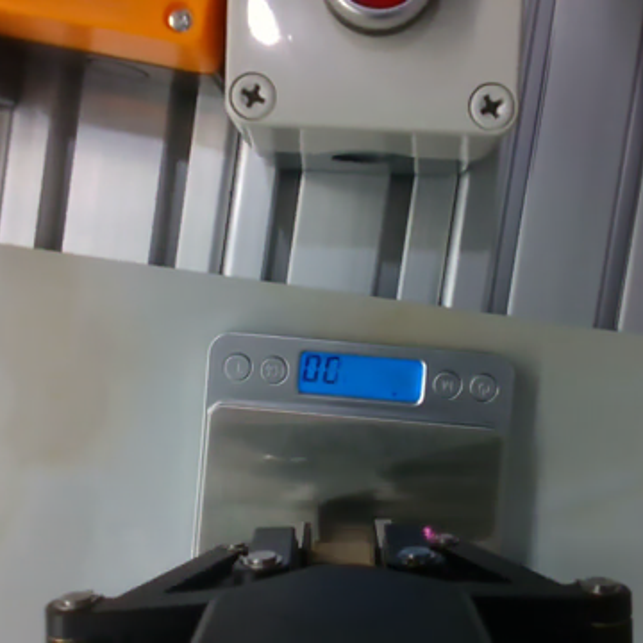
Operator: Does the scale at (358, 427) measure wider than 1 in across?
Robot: Yes
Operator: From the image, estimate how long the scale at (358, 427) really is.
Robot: 3.9 in
